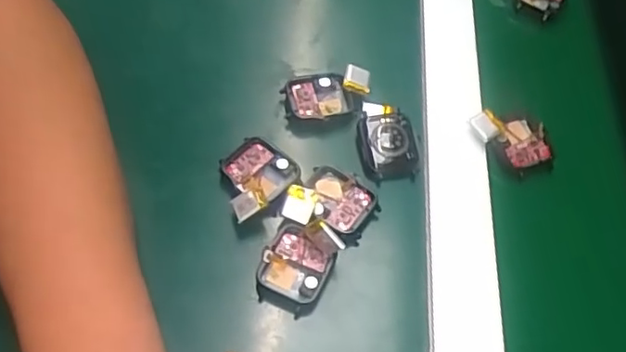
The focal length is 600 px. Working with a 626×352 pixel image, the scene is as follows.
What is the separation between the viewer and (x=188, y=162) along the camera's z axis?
0.378 metres

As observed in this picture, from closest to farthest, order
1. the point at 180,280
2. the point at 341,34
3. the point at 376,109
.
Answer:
1. the point at 180,280
2. the point at 376,109
3. the point at 341,34

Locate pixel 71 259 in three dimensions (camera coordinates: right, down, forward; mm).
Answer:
(-113, 39, 280)

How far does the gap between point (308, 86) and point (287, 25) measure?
0.224 ft

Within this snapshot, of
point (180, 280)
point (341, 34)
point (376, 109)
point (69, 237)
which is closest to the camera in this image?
point (69, 237)

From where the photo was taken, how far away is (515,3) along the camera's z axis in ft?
1.561

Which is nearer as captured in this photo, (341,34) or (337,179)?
(337,179)

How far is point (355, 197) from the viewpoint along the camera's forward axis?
1.186ft

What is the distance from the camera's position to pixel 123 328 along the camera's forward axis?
26.8 cm

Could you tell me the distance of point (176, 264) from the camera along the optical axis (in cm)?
34.5

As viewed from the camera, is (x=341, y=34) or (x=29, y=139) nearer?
(x=29, y=139)

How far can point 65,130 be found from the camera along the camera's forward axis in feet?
1.004

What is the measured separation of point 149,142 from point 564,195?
379 millimetres

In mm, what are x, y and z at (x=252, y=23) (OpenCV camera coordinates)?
(-45, -114, 446)

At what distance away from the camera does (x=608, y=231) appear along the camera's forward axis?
0.558m

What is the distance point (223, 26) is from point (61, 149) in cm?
18.4

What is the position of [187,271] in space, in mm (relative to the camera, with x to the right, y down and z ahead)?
(-73, 55, 345)

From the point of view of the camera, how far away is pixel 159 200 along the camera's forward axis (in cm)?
36.1

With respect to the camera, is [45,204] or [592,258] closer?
[45,204]

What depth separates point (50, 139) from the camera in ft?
0.972

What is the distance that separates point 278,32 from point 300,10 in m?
0.029

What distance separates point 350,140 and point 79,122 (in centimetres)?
17.4
